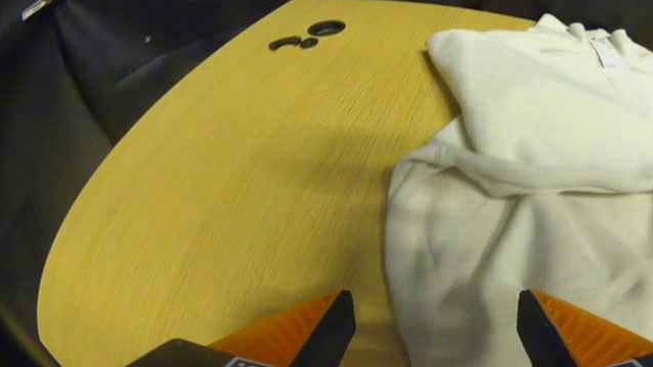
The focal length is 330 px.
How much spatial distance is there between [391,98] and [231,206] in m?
0.183

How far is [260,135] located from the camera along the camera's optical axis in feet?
0.985

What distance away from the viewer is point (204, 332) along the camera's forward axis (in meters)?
0.191

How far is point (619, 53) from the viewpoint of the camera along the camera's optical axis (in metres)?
0.280

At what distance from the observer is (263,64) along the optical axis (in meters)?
0.385

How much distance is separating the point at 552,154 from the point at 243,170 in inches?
9.77

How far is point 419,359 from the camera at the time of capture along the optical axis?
15.1 centimetres

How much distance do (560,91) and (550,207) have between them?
12.4 centimetres

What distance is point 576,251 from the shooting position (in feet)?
0.512

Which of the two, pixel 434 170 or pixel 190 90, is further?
pixel 190 90

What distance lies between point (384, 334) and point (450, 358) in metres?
0.041

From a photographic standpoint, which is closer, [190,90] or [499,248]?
[499,248]

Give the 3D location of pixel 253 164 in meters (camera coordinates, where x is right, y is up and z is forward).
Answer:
(-0.063, 0.017, 0.277)

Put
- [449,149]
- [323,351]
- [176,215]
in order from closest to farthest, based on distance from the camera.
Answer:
[323,351] → [449,149] → [176,215]

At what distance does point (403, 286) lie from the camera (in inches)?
7.17

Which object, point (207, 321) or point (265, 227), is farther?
point (265, 227)

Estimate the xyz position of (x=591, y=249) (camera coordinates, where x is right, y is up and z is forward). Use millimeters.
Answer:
(163, -55, 155)

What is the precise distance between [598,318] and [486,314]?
7.8cm

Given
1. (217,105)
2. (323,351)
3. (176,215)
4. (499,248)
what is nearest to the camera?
(323,351)

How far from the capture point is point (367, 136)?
0.892 ft

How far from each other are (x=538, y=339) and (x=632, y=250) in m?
0.131

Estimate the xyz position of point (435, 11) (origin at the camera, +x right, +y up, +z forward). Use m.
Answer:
(0.142, 0.290, 0.402)

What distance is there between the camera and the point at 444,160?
21.2cm
